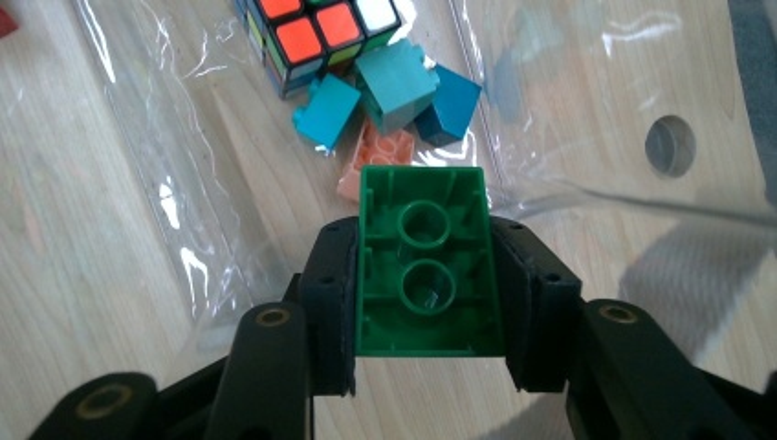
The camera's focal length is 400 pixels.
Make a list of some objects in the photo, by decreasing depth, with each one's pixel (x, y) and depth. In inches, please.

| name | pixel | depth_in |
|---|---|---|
| clear plastic bag | [620, 132] | 11.1 |
| orange toy brick | [372, 147] | 8.2 |
| teal toy block | [446, 121] | 8.2 |
| teal toy block | [332, 103] | 7.5 |
| teal toy block | [394, 83] | 7.5 |
| rubik's cube | [295, 41] | 6.3 |
| teal toy block | [427, 281] | 4.6 |

